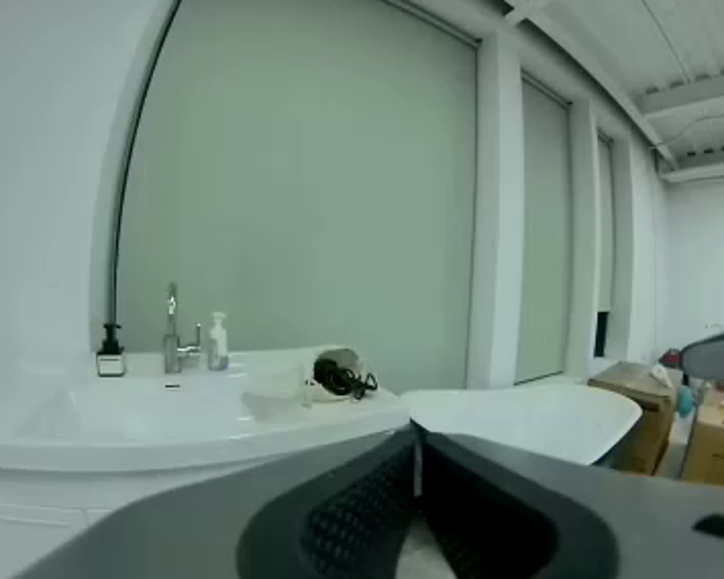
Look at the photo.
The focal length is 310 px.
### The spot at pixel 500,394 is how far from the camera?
1.40 m.

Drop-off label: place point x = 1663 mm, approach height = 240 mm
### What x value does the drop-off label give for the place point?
The label gives the place point an x value of 1663 mm.

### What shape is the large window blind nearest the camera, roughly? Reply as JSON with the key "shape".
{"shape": "rectangular"}

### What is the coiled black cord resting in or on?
A pale container by the sink.

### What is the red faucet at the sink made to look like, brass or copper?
Neither; the faucet is silver-coloured.

